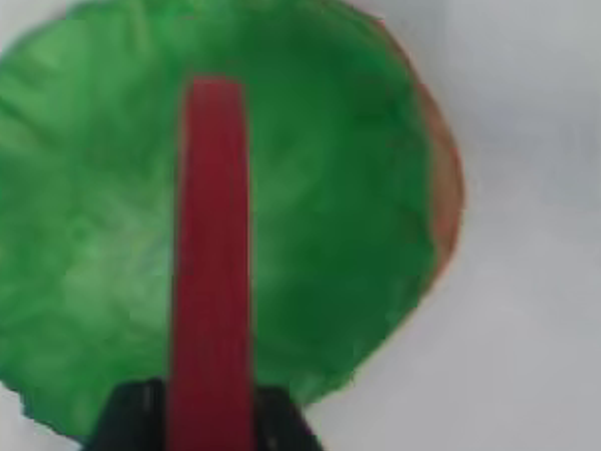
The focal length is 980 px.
What's the z-distance of the red tomato slice at (210, 284) from the camera?
[A] 10 centimeters
[B] 18 centimeters
A
Give me the range from the camera to the green lettuce leaf at (74, 222).
[A] 22 centimeters
[B] 16 centimeters
A
Say which is nearer to the lens: the spot at pixel (536, 430) or the spot at pixel (454, 184).
[A] the spot at pixel (454, 184)
[B] the spot at pixel (536, 430)
A
Find the depth of the spot at pixel (106, 40).
[A] 32 centimeters
[B] 14 centimeters
[C] 9 centimeters
[D] 21 centimeters
D
the spot at pixel (156, 364) vs the spot at pixel (568, 356), which is further away
[A] the spot at pixel (156, 364)
[B] the spot at pixel (568, 356)
B
Range to the spot at pixel (550, 144)?
[A] 26 centimeters
[B] 41 centimeters
A
